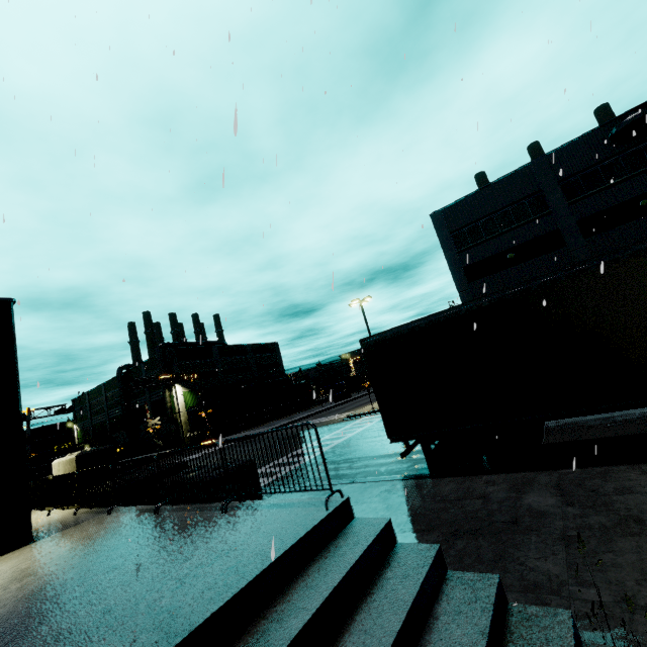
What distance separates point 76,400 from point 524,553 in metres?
88.6

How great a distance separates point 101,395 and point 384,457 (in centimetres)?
6990

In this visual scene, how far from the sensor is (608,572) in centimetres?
360

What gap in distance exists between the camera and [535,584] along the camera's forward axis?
371 cm

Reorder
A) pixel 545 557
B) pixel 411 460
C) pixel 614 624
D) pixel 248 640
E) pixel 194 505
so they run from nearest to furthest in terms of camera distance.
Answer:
pixel 248 640 → pixel 614 624 → pixel 545 557 → pixel 194 505 → pixel 411 460

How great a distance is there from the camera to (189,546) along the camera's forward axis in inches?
152

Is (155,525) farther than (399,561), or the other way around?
(155,525)

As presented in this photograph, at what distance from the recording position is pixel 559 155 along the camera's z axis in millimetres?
23719

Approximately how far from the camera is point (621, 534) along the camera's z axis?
4.15m

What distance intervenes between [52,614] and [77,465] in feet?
24.1

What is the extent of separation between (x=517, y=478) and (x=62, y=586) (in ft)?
24.6

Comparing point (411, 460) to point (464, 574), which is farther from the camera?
point (411, 460)

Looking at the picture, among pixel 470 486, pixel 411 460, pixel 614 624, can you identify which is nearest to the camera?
pixel 614 624

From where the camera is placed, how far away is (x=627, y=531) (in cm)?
417

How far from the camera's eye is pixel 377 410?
84.3 feet

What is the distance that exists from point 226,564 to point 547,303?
710 centimetres

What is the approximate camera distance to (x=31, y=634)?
282cm

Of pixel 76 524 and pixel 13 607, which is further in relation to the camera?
pixel 76 524

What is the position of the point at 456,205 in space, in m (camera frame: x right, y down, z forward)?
(11.40, -10.10, 27.73)

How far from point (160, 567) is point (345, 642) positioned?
2.17 metres

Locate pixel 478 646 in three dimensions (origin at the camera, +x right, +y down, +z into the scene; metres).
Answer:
(1.17, 2.43, 2.44)

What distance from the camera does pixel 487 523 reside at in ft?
17.2

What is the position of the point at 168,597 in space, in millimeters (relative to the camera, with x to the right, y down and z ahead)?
(-1342, 2373, 2797)
